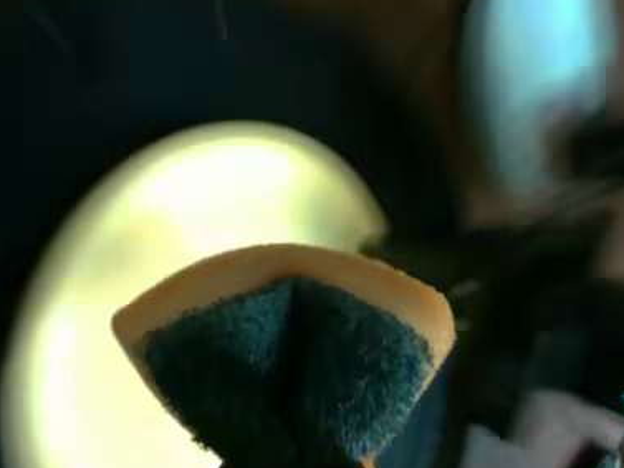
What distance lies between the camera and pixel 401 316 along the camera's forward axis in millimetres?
96

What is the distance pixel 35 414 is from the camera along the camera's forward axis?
0.185 metres

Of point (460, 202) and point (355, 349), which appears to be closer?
point (355, 349)

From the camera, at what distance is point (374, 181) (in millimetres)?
305

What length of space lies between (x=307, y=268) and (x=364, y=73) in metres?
0.221

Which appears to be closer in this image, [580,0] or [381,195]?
[381,195]

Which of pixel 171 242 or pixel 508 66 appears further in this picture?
pixel 508 66

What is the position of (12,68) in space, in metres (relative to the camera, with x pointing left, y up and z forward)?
(0.101, 0.055, 0.178)

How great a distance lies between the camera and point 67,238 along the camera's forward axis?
192mm

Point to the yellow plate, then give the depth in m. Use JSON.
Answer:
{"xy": [76, 374], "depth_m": 0.195}

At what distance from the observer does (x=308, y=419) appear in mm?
89

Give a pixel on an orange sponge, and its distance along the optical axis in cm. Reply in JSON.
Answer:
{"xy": [288, 358], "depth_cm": 9.5}

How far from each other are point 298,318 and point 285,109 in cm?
18.0

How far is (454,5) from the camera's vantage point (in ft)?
1.163

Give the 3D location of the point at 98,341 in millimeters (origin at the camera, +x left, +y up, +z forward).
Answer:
(82, -41, 201)

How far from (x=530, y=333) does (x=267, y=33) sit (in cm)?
17.2

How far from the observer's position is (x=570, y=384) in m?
0.210

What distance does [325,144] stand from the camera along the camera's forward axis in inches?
10.97

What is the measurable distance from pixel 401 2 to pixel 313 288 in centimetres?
27.0
